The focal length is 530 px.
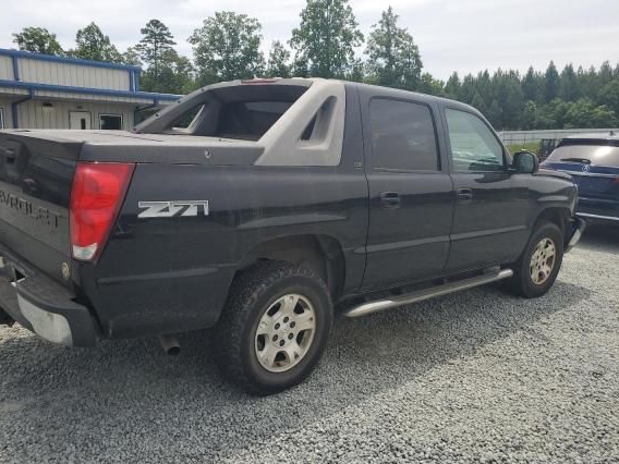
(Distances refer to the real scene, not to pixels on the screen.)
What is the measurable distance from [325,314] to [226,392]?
76cm

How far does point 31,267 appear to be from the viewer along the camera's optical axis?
292 cm

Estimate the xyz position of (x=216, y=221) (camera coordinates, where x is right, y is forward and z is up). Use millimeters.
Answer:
(-479, 2739, 53)

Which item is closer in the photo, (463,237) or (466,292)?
(463,237)

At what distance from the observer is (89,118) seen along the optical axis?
1960 centimetres

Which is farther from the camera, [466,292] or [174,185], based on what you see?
[466,292]

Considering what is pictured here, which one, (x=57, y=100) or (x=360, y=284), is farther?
(x=57, y=100)

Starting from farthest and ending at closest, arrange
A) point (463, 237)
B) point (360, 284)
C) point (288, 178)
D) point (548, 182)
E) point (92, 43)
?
point (92, 43), point (548, 182), point (463, 237), point (360, 284), point (288, 178)

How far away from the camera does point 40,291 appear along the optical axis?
2581 millimetres

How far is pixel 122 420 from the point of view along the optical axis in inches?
111

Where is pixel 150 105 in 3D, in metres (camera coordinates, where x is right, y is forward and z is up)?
(-6.03, 20.35, 4.82)

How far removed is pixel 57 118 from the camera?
61.9ft

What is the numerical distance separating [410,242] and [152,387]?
1.99m

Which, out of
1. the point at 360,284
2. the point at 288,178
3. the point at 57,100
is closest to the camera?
the point at 288,178

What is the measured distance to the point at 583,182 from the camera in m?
8.30

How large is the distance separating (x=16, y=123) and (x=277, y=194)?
17890mm

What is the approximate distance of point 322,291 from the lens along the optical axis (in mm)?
3251

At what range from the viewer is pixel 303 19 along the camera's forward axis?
222 ft

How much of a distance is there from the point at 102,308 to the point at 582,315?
4266 millimetres

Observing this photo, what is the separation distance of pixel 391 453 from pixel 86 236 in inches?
71.2

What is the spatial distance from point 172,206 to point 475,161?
2.89 metres

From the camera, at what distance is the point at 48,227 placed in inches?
105

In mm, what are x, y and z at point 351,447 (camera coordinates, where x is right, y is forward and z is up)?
(213, 2698, -1094)
